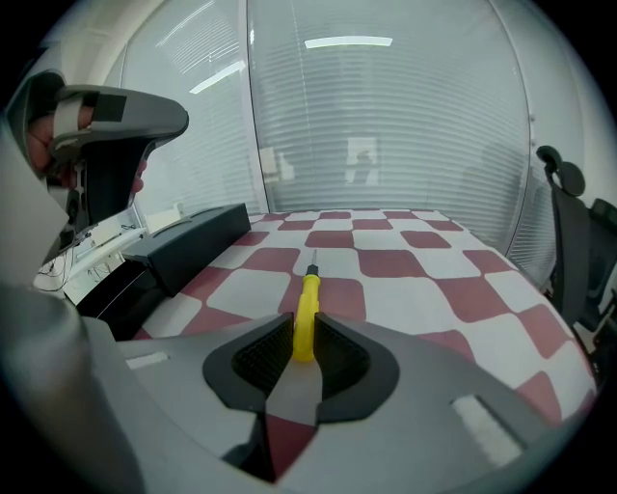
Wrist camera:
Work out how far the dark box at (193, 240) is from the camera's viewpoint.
About 7.1 inches from the camera.
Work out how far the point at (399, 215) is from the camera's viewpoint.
About 13.1 inches from the camera.
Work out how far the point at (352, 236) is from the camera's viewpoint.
About 10.0 inches from the camera.
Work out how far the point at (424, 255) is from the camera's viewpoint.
About 7.2 inches from the camera.
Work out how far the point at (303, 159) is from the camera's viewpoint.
About 15.2 inches from the camera.
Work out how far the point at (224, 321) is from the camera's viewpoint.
About 4.7 inches from the camera.
